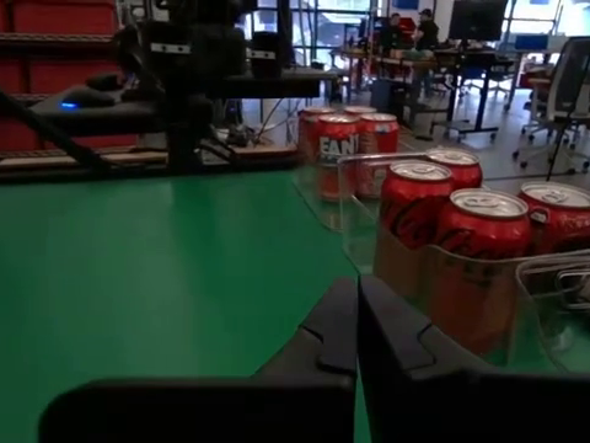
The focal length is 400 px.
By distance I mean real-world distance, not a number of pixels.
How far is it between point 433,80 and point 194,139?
4.822 meters

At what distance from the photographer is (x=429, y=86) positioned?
193.20 inches

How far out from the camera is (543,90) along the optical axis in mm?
3828

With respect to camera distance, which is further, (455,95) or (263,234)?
(455,95)

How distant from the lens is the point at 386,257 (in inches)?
14.44

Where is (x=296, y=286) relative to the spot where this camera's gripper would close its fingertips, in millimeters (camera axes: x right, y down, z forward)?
(-11, 48, 312)

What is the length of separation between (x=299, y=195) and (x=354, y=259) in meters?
0.222

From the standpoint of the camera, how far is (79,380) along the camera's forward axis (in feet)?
0.999

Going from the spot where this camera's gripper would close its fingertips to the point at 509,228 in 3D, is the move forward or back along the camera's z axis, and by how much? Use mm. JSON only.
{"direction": "forward", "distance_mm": 166}

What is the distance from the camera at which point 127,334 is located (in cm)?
35.3

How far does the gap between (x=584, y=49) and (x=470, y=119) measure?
4.978ft

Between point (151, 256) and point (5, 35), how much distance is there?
2.475 m

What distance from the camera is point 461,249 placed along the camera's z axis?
0.283m

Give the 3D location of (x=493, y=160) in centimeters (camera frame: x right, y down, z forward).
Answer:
(202.3, -61.9, 401.8)

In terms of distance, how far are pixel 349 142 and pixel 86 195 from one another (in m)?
0.424

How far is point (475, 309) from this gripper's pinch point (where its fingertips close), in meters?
0.226

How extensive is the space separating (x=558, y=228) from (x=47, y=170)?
0.771 meters

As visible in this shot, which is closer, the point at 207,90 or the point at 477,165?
the point at 477,165

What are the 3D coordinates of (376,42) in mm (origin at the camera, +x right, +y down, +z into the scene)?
(969, -2111, 4711)

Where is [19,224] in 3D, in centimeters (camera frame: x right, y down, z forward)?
(-37.5, 0.4, 55.1)

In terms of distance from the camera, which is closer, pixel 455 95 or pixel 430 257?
pixel 430 257

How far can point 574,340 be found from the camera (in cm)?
34.4

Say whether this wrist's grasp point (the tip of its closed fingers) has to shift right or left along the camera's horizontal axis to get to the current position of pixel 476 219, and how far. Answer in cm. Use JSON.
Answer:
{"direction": "right", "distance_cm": 11.4}

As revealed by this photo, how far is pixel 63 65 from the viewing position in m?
2.303

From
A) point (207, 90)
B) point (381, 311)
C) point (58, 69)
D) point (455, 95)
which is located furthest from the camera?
point (455, 95)

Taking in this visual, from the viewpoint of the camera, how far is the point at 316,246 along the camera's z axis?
49.7 centimetres

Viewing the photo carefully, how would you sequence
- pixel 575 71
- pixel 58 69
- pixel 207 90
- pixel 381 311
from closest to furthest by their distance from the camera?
pixel 381 311, pixel 207 90, pixel 58 69, pixel 575 71
